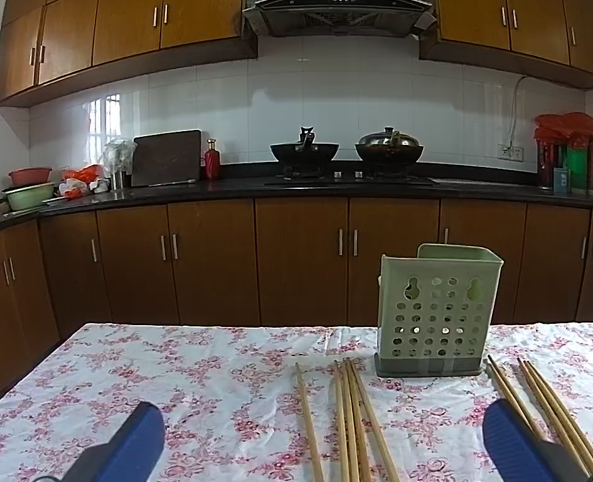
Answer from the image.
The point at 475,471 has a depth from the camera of 0.25 m.
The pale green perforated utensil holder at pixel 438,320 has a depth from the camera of 0.39 m.
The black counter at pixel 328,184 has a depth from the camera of 1.56 m.
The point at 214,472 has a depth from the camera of 0.27 m.
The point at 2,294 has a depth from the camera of 1.36 m.
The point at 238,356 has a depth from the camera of 0.47 m.
